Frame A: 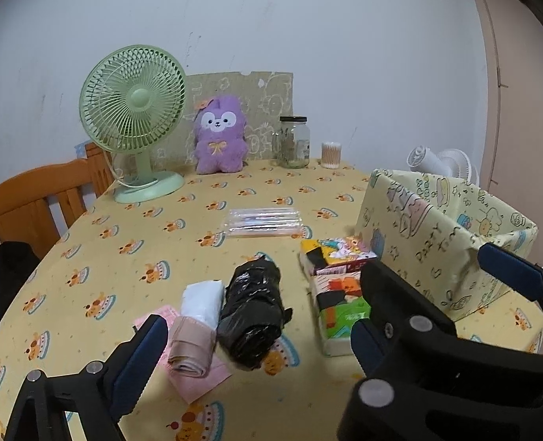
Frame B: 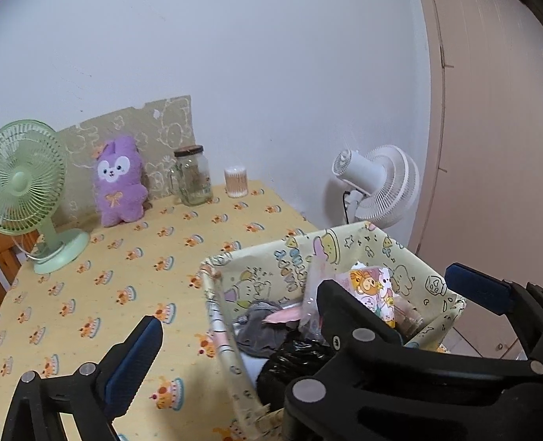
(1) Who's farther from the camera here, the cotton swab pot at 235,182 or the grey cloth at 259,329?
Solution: the cotton swab pot
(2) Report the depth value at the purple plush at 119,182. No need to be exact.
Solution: 49 cm
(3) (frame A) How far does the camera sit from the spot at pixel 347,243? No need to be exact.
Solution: 26 cm
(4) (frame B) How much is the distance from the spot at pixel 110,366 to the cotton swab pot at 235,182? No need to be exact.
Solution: 57 cm
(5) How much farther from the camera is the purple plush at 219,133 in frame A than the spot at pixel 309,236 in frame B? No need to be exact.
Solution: 33 cm
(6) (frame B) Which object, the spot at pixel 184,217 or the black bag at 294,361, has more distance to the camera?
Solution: the spot at pixel 184,217
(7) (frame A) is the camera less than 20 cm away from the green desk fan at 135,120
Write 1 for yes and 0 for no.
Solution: 0
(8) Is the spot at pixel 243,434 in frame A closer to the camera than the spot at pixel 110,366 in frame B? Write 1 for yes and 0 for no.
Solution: 0
